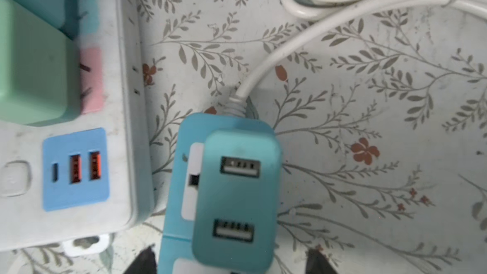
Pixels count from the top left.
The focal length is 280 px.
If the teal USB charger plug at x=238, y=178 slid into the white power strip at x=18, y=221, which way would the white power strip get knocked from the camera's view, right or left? left
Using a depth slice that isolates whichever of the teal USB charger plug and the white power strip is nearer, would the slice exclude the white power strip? yes
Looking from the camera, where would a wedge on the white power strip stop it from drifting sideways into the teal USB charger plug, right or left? right
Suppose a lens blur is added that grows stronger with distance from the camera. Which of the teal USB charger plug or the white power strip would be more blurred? the white power strip
